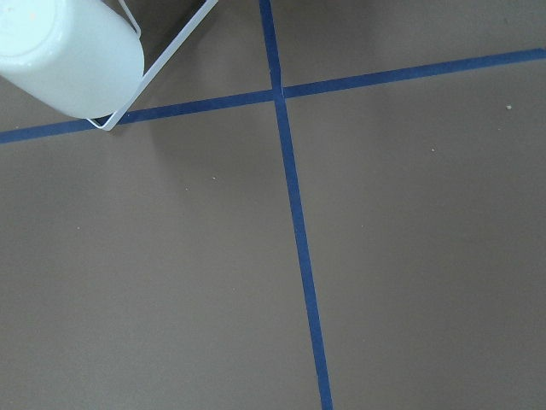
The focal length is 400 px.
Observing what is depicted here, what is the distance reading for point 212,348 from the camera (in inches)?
14.07

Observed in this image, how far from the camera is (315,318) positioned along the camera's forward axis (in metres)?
0.36

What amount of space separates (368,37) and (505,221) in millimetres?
203

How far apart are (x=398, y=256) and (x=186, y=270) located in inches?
7.48

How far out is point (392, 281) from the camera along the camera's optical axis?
1.165ft

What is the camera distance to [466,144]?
0.35m

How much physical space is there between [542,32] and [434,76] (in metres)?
0.10

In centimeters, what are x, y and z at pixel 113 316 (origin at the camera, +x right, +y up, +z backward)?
(-14.4, -9.8, -35.6)

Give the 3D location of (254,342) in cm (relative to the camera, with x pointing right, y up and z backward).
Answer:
(-1.7, -12.1, -35.7)

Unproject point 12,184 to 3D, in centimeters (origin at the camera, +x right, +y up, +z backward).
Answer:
(-23.2, 2.0, -35.1)

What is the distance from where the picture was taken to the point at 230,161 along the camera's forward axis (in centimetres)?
35.1

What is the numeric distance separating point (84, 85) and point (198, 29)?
15.6cm

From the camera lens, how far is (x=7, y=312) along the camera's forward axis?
356 millimetres

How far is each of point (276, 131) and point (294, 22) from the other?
3.74 inches

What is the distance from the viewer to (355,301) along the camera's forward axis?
35.6 centimetres

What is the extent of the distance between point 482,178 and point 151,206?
0.965 ft

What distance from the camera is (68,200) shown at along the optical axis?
0.35 meters

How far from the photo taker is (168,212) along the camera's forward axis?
13.87 inches
